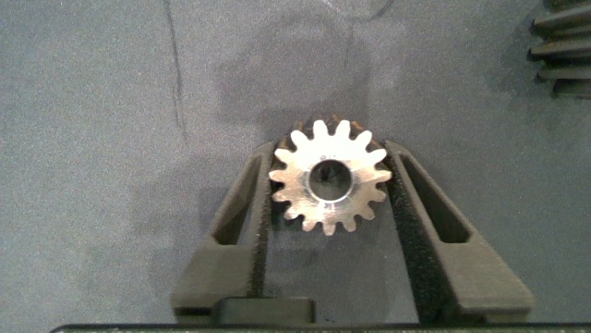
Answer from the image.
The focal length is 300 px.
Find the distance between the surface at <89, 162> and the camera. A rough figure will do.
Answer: roughly 0.13 m
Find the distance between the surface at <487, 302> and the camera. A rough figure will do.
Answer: roughly 0.06 m
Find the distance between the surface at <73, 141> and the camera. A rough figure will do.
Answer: roughly 0.12 m
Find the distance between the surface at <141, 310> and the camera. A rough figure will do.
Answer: roughly 0.15 m
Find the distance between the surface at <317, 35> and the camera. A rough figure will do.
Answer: roughly 0.11 m
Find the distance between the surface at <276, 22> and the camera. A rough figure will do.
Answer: roughly 0.11 m
